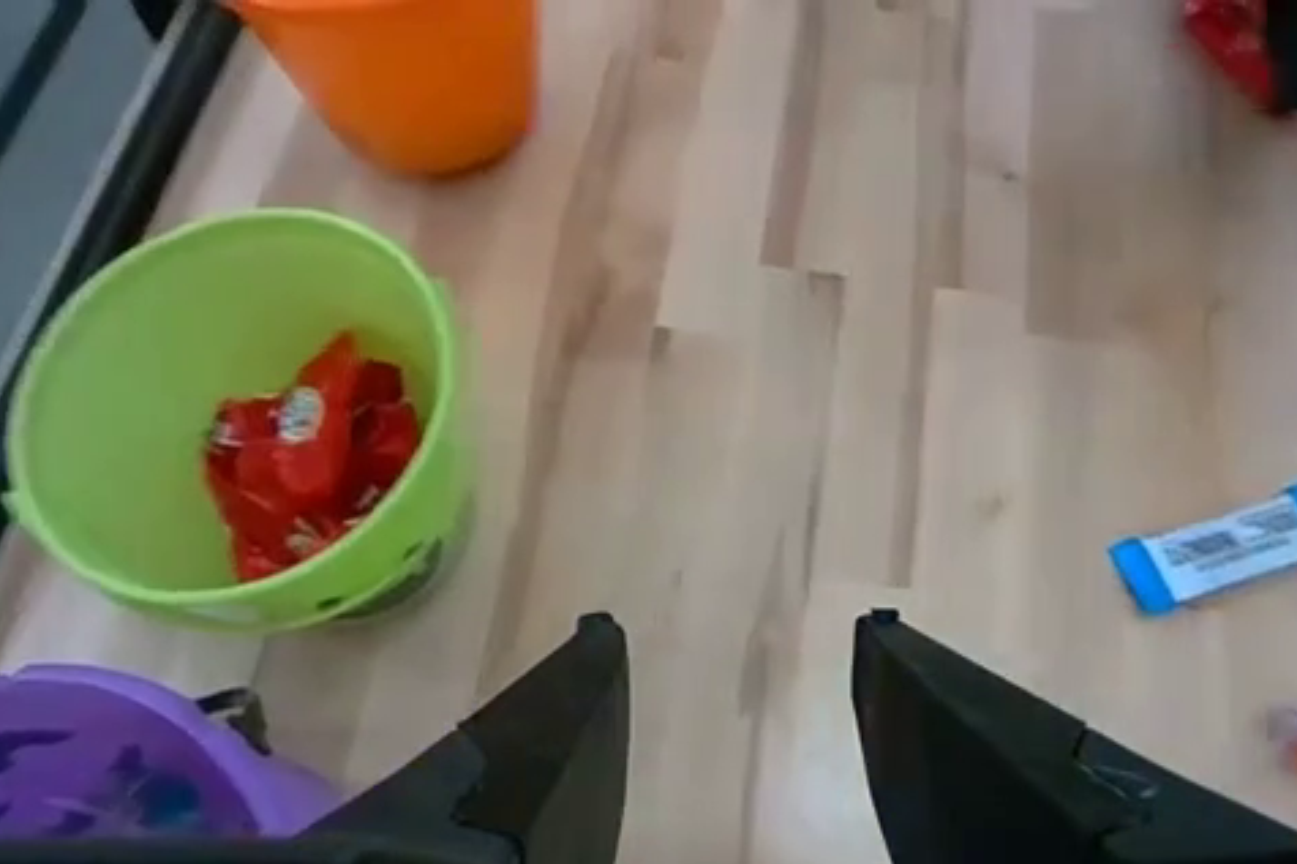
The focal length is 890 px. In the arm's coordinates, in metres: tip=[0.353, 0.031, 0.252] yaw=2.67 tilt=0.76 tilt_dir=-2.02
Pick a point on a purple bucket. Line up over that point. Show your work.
Purple bucket: pixel (66, 750)
Going straight down, the gripper lands at: (707, 814)
Offset right in the image ≈ -0.211 m
Offset up in the image ≈ 0.014 m
Image right, in the arm's axes = (cos(yaw), sin(yaw)) = (cos(2.67), sin(2.67)) = (-0.891, 0.454)
Image up, in the arm's axes = (-sin(yaw), cos(yaw)) = (-0.454, -0.891)
Move = offset right × image right + offset up × image up = -0.211 × (-0.891, 0.454) + 0.014 × (-0.454, -0.891) = (0.182, -0.108) m
Goal = tip + move = (0.353, 0.031) + (0.182, -0.108) = (0.535, -0.077) m
Length of the move = √(0.182² + (-0.108)²) = 0.212 m
Already lined up (within 0.02 m)? 0.212 ≥ 0.02, so no
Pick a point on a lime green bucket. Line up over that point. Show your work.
Lime green bucket: pixel (194, 328)
Going straight down, the gripper lands at: (707, 814)
Offset right in the image ≈ -0.198 m
Offset up in the image ≈ 0.173 m
Image right, in the arm's axes = (cos(yaw), sin(yaw)) = (cos(2.67), sin(2.67)) = (-0.891, 0.454)
Image up, in the arm's axes = (-sin(yaw), cos(yaw)) = (-0.454, -0.891)
Move = offset right × image right + offset up × image up = -0.198 × (-0.891, 0.454) + 0.173 × (-0.454, -0.891) = (0.098, -0.244) m
Goal = tip + move = (0.353, 0.031) + (0.098, -0.244) = (0.451, -0.213) m
Length of the move = √(0.098² + (-0.244)²) = 0.263 m
Already lined up (within 0.02 m)? 0.263 ≥ 0.02, so no
